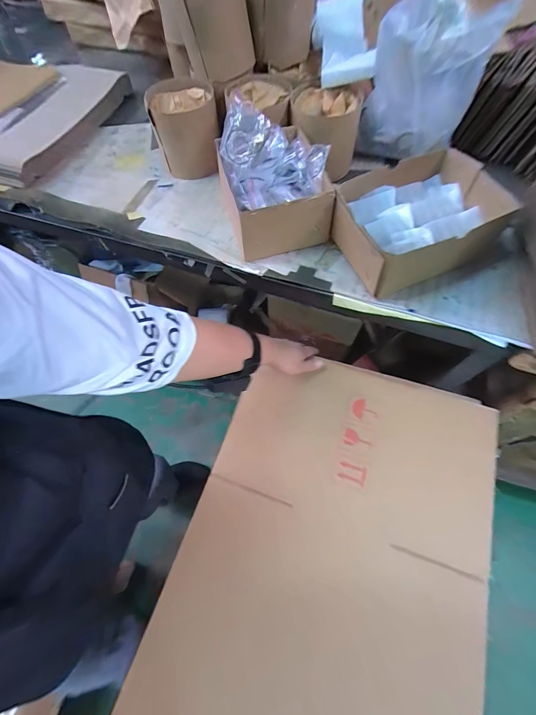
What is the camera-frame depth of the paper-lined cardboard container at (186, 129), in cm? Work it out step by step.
Edges: (181, 78), (181, 179)
Real size across the line of sight ≈ 19.8 cm
Size in the image = 179 - 78 = 101 px
Focal length ≈ 310 px
Distance = focal length · real size / size in the image = 310 · 19.8 / 101 = 60.8 cm
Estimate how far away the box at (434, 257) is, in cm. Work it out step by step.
Edges: (341, 252), (499, 184)
Real size across the line of sight ≈ 25.8 cm
Size in the image = √((499 - 341)² + (252 - 184)²) = 172 px
Distance = focal length · real size / size in the image = 310 · 25.8 / 172 = 46.5 cm
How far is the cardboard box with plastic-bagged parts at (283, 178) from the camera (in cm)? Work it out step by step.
Edges: (247, 101), (247, 262)
Real size across the line of sight ≈ 26.1 cm
Size in the image = 262 - 101 = 161 px
Distance = focal length · real size / size in the image = 310 · 26.1 / 161 = 50.3 cm
